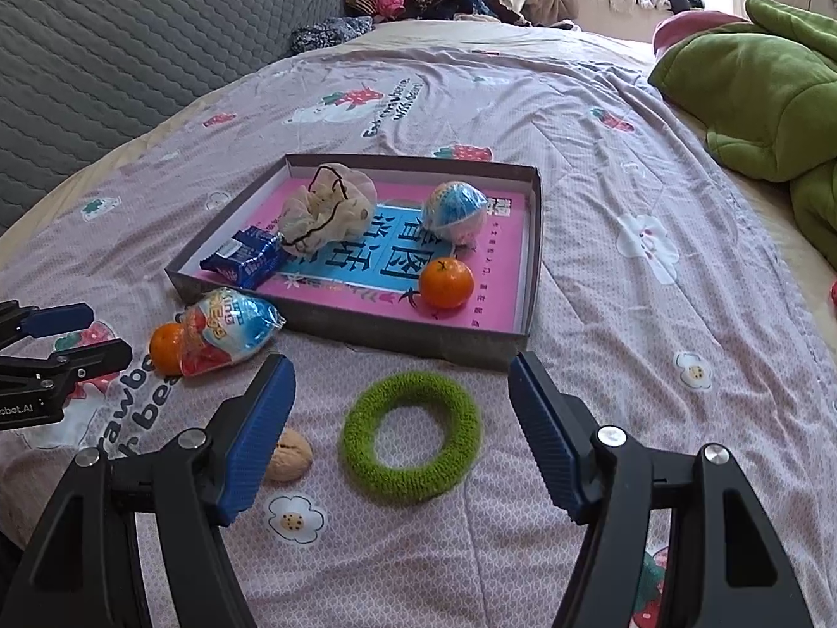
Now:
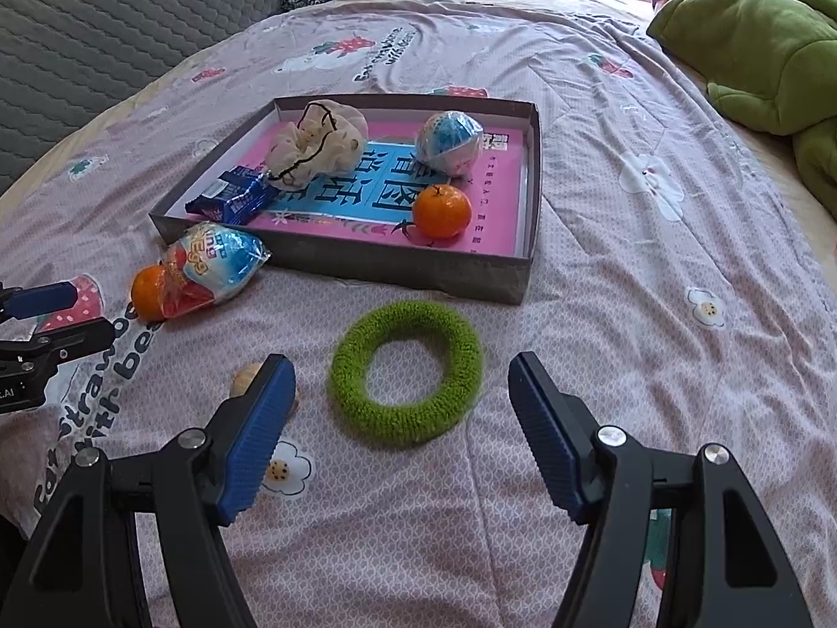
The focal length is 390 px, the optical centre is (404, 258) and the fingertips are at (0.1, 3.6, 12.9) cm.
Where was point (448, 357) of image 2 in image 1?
[449, 425]
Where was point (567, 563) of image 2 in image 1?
[553, 605]
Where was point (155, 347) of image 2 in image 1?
[174, 401]
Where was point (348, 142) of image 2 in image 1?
[358, 211]
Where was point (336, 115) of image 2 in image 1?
[346, 182]
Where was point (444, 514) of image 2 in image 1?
[443, 563]
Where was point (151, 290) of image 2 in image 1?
[169, 347]
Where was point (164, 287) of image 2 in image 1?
[183, 347]
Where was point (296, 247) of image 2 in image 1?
[309, 315]
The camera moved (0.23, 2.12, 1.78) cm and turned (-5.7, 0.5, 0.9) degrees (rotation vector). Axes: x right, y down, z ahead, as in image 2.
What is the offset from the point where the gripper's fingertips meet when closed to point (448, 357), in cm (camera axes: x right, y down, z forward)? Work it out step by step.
Match in image 1: (449, 425)
Lens distortion: too large to triangulate
Depth ≈ 19.8 cm
Right of the camera ≈ 2.3 cm
Down from the camera ≈ 5.2 cm
Offset = (right, down, depth) - fingertips = (2.3, 5.2, 19.8) - (0.1, 3.6, 12.9) = (2.2, 1.6, 6.9) cm
Between the fingers? no
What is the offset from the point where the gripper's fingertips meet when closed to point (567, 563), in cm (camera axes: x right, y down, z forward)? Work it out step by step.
Match in image 1: (553, 605)
Lens distortion: too large to triangulate
Depth ≈ 11.8 cm
Right of the camera ≈ 7.0 cm
Down from the camera ≈ 13.2 cm
Offset = (right, down, depth) - fingertips = (7.0, 13.2, 11.8) - (0.1, 3.6, 12.9) = (6.9, 9.6, -1.1) cm
Between the fingers? no
